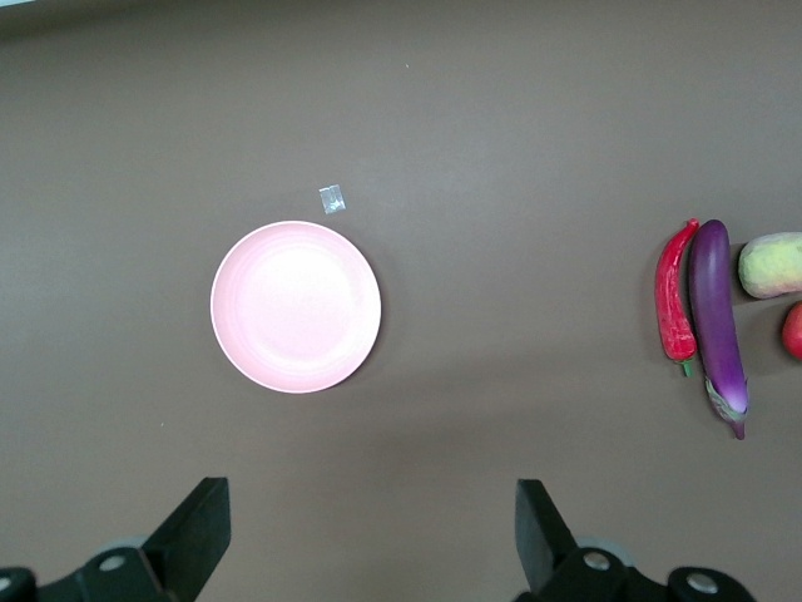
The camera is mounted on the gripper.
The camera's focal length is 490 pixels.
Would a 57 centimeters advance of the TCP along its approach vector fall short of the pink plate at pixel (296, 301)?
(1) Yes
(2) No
2
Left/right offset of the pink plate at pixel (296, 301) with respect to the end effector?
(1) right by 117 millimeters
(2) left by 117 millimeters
2
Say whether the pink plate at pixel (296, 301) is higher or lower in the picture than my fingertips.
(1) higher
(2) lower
1
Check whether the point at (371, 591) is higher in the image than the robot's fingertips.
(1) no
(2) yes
1
